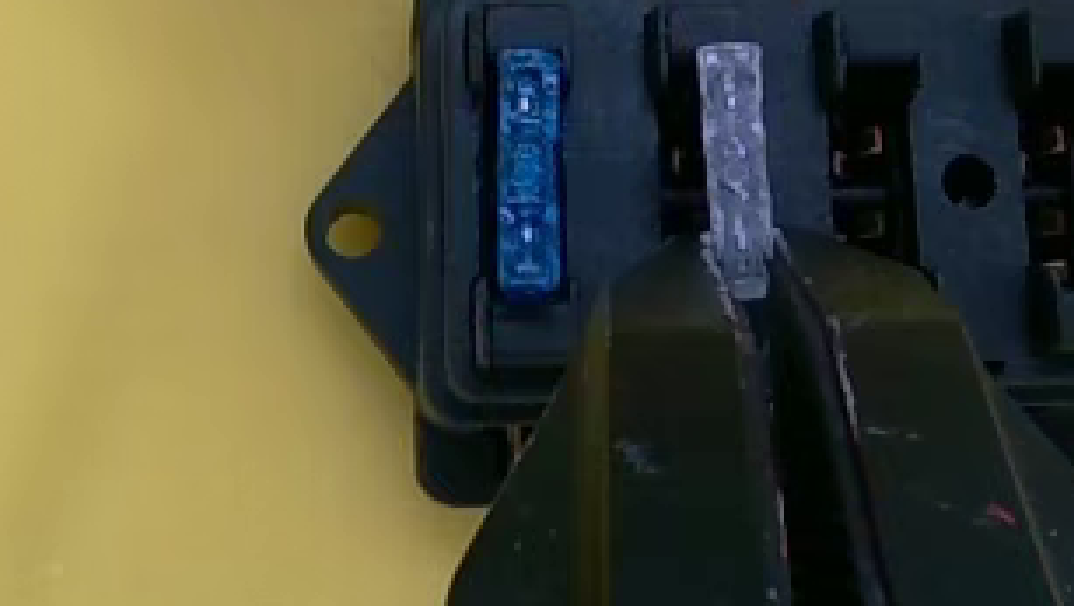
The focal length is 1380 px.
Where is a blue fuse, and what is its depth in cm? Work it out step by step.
Position in the image: (526, 176)
Endpoints: (530, 47), (530, 303)
Apparent span = 303 - 47 = 256 px
Actual span ≈ 2.1 cm
Distance from the camera = focal length × actual span / apparent span = 1380 × 2.1 / 256 = 11.3 cm
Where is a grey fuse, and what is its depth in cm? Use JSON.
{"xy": [732, 159], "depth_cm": 11.1}
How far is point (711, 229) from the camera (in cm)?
10.8
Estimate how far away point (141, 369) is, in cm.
12.9
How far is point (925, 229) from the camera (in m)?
0.118
